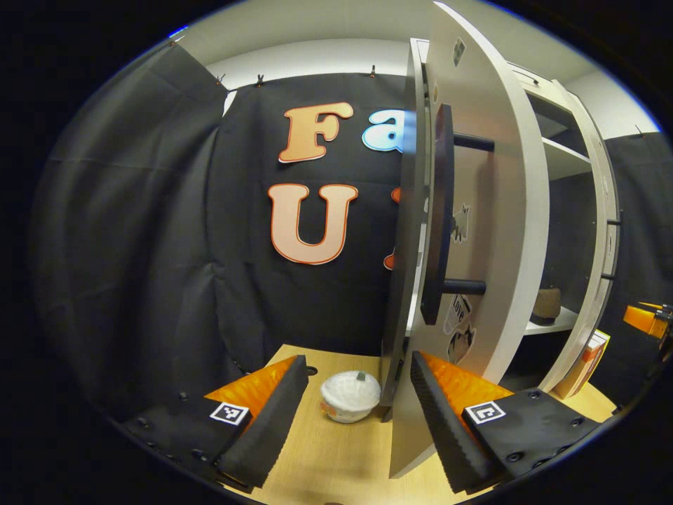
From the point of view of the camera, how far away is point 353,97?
69.5 centimetres

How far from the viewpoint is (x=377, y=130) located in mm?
690

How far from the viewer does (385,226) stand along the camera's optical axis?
0.719 m

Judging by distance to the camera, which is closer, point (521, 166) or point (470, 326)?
point (521, 166)

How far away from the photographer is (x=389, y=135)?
26.95 inches

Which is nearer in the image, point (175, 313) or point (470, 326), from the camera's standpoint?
point (470, 326)

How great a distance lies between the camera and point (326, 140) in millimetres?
722

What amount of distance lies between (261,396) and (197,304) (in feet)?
2.676

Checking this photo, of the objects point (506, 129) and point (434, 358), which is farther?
point (434, 358)

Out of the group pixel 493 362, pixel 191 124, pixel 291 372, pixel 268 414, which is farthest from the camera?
pixel 191 124

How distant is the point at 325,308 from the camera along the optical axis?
0.796 meters

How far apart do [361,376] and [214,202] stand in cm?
82.4

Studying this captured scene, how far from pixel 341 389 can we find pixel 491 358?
0.463 meters

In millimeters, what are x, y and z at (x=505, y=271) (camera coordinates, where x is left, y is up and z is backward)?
(-93, -12, -97)

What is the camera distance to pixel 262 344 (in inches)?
34.50

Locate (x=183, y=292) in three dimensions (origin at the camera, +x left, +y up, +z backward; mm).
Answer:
(571, -163, -678)

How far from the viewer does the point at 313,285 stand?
0.789m

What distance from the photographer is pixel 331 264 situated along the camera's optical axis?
766 millimetres

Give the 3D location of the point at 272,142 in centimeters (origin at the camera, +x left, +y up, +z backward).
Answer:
(25.7, 48.3, -74.8)

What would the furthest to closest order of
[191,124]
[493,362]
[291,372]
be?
[191,124] > [291,372] > [493,362]

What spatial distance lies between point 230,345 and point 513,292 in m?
1.055

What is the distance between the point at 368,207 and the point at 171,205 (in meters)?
0.696

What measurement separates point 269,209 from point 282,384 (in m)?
0.756
